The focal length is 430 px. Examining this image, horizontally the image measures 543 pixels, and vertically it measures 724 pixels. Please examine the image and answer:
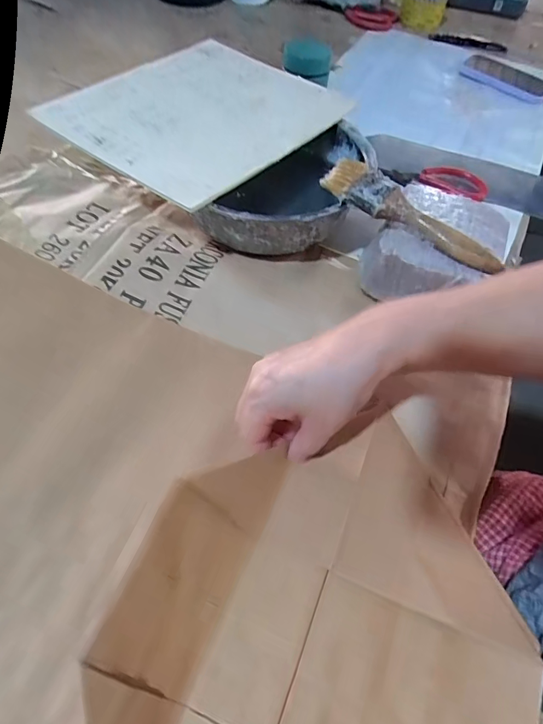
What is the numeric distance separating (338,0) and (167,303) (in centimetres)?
97.0

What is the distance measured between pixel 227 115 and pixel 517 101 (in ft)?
1.919

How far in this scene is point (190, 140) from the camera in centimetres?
45.2

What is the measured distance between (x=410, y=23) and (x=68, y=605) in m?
1.214

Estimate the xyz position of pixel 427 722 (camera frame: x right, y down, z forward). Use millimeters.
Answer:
(87, 202, 243)

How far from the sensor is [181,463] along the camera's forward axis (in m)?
0.328

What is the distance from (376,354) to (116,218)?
0.356m

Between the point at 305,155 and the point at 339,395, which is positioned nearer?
the point at 339,395

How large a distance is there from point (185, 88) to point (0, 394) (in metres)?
0.398

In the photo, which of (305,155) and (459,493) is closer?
(459,493)

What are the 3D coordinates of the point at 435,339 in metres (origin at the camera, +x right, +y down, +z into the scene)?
(0.101, -0.014, 0.267)

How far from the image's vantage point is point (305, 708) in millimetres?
243

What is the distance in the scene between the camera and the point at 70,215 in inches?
19.01

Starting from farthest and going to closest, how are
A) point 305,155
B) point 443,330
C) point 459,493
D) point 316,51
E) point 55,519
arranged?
point 316,51 → point 305,155 → point 459,493 → point 55,519 → point 443,330

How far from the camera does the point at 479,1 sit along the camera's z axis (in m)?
0.989

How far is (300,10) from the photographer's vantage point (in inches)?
38.13

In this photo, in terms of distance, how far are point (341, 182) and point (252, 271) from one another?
4.81 inches

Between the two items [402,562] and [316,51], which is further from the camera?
[316,51]

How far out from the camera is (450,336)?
0.877ft

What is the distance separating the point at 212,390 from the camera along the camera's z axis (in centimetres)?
37.2

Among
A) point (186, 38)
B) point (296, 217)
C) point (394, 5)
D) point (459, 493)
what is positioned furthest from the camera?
point (394, 5)

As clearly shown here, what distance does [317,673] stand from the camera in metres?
0.253

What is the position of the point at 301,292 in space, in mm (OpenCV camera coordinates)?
(30, -71, 443)
